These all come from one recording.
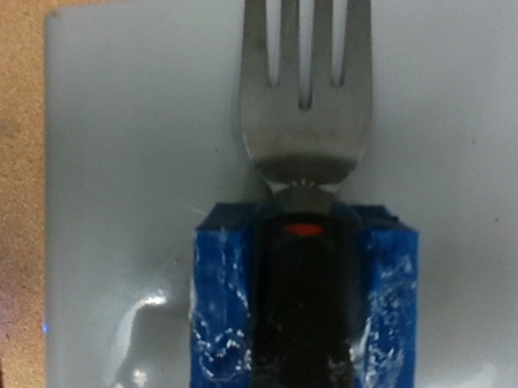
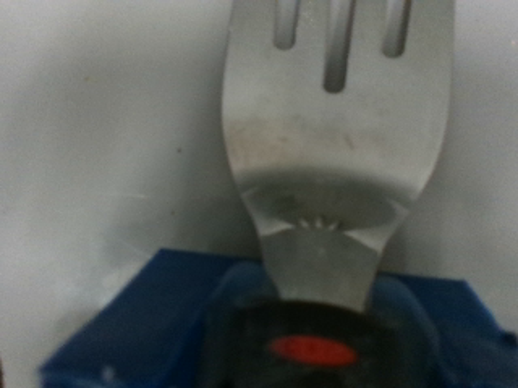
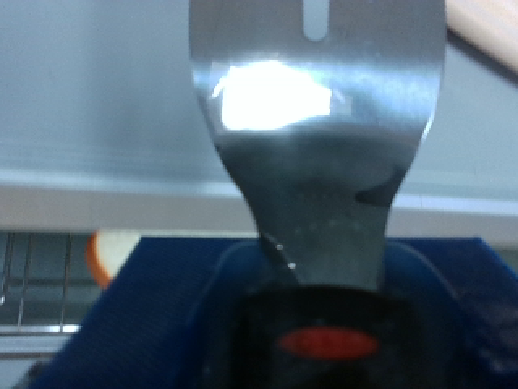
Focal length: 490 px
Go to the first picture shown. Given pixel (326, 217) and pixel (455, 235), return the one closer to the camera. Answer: Pixel (326, 217).
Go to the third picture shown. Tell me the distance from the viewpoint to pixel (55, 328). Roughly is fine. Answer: Approximately 24 cm.
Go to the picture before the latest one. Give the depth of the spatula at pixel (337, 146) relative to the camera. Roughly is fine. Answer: Approximately 9 cm.
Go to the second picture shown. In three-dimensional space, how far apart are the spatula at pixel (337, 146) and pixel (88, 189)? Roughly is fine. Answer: Approximately 5 cm.
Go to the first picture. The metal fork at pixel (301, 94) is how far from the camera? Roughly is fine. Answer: Approximately 16 cm.
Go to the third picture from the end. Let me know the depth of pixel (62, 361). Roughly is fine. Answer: Approximately 15 cm.
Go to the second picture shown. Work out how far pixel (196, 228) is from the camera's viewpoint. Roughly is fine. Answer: Approximately 9 cm.
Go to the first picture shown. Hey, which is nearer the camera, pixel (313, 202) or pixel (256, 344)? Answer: Pixel (256, 344).
